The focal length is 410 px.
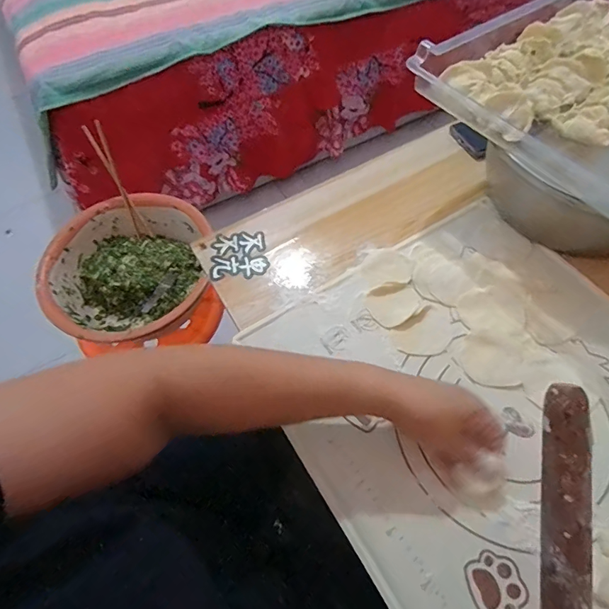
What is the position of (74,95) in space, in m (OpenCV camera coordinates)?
(-0.470, -0.425, 0.836)

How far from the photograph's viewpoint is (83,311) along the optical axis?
72.6cm

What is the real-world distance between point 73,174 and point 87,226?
11.45 inches

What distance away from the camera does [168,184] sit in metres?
1.102

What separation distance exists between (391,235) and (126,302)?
488mm

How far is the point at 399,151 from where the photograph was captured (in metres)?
0.626

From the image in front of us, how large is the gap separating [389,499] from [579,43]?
22.93 inches

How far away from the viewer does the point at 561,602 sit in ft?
0.857

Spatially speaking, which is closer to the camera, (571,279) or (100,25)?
(571,279)

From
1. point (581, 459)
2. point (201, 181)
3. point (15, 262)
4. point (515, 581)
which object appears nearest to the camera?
point (581, 459)

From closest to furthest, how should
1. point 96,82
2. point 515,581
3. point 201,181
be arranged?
point 515,581 → point 96,82 → point 201,181

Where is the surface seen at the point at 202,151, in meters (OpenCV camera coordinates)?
(-0.269, -0.401, 1.079)

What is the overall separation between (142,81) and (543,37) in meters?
0.761

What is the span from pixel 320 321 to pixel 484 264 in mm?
218

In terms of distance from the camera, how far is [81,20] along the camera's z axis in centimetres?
87.5

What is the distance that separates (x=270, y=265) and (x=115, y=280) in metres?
0.348

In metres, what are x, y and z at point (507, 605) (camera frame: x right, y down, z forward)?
(0.171, 0.253, 0.345)

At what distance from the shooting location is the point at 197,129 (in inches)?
40.27

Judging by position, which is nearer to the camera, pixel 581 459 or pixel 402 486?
pixel 581 459

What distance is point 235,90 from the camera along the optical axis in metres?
1.002

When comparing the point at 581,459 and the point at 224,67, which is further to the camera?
the point at 224,67

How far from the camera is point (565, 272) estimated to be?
50.5 cm

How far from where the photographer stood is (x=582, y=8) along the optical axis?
20.52 inches
